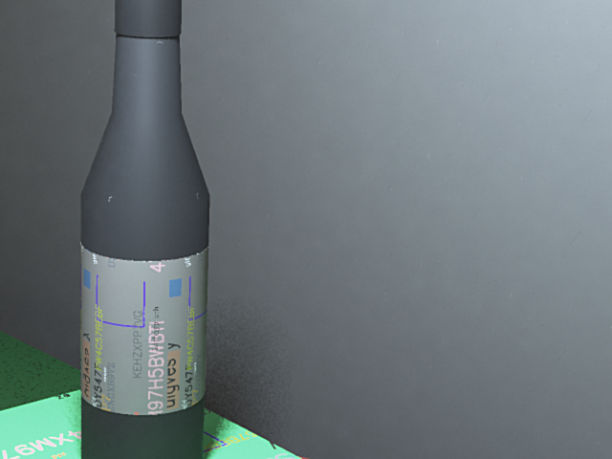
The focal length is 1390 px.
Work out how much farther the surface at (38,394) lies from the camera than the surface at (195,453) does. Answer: Estimated 30.3 cm.
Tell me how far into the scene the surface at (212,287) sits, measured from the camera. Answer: I'd estimate 100.5 cm.
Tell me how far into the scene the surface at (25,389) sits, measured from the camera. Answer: I'd estimate 98.0 cm.
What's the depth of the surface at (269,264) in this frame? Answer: 95.7 cm.
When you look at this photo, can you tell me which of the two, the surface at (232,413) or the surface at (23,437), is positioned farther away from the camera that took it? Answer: The surface at (232,413), I'd say.
